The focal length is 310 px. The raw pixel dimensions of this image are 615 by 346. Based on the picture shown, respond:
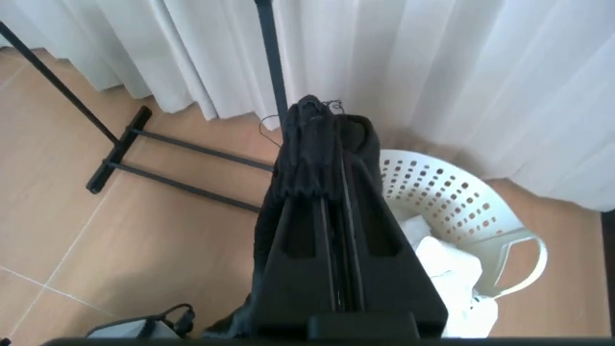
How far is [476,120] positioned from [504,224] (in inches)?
11.50

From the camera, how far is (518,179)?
1.03 meters

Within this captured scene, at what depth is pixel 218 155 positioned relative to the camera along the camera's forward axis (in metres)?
1.20

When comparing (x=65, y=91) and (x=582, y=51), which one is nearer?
(x=582, y=51)

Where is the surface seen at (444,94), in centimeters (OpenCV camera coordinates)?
(35.2, -20.3, 80.3)

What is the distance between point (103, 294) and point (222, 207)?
0.46 meters

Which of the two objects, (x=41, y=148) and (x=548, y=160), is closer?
(x=548, y=160)

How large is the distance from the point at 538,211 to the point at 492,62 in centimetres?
64.2

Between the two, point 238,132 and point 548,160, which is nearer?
point 548,160

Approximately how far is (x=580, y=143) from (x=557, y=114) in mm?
133

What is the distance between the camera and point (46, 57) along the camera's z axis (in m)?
1.52

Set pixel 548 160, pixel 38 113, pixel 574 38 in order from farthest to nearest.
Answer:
pixel 38 113 > pixel 548 160 > pixel 574 38

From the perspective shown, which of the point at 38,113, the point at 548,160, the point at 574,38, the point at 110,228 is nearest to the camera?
the point at 574,38

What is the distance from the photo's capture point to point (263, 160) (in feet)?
3.92

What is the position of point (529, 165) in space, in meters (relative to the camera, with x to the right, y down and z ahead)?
(0.680, -0.024, 0.953)

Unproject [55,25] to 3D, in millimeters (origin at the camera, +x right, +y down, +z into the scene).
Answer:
(-905, -532, 1113)

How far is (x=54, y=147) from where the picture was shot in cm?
126.5

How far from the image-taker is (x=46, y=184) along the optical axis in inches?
46.74

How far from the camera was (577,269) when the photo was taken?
962 mm

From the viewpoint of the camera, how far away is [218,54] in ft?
3.20

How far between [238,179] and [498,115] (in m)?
0.84

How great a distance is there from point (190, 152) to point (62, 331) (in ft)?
2.29

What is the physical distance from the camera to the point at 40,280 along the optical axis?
40.37 inches
